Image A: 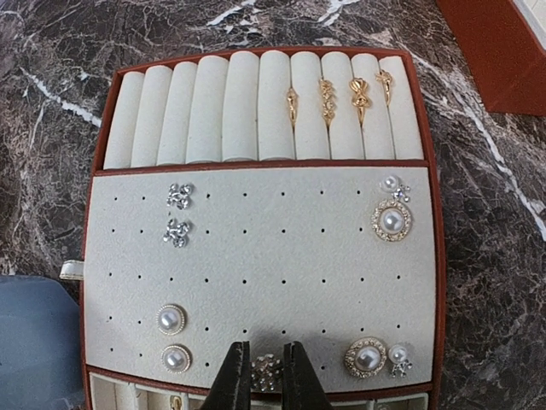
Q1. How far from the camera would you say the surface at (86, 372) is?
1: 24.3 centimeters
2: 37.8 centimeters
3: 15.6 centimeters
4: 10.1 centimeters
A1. 4: 10.1 centimeters

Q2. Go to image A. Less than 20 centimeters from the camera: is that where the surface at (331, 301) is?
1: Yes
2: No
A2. 1: Yes

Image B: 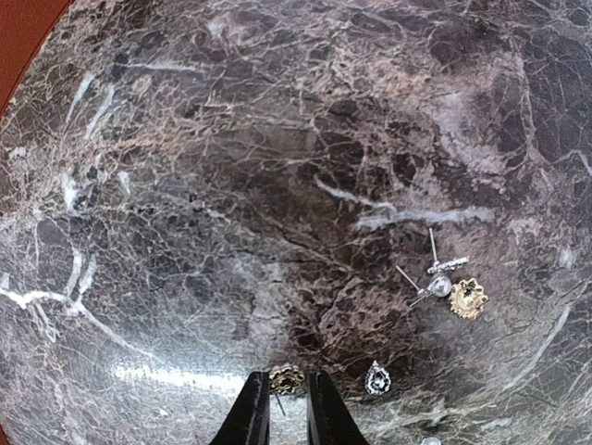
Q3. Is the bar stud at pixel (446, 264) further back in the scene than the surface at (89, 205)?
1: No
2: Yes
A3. 1: No

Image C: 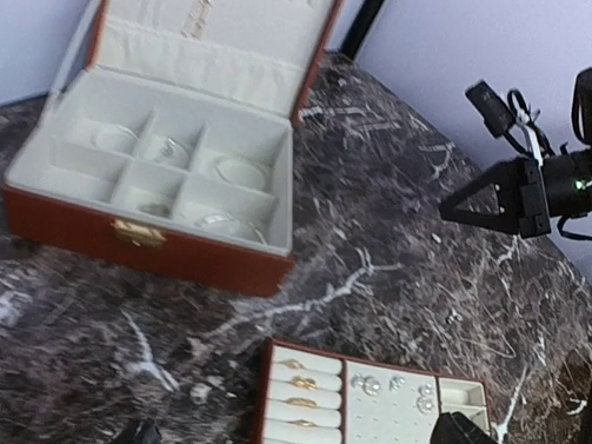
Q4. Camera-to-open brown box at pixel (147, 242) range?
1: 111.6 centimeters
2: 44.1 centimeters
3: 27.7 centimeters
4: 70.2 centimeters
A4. 3: 27.7 centimeters

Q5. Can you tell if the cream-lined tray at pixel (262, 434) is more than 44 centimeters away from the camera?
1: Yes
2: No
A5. 2: No

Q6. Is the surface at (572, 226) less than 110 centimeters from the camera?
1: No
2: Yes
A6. 2: Yes

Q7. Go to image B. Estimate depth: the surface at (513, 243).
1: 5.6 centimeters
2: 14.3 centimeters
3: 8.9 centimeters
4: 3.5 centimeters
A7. 3: 8.9 centimeters

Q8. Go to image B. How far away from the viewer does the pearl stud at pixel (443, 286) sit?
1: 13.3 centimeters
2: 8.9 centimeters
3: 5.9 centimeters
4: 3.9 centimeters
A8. 2: 8.9 centimeters

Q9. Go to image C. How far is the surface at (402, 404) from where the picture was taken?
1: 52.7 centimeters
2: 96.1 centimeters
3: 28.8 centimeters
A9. 3: 28.8 centimeters

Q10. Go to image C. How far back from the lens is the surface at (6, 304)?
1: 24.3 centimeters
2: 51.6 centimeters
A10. 1: 24.3 centimeters

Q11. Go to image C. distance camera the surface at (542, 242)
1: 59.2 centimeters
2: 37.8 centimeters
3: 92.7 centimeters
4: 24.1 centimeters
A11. 1: 59.2 centimeters

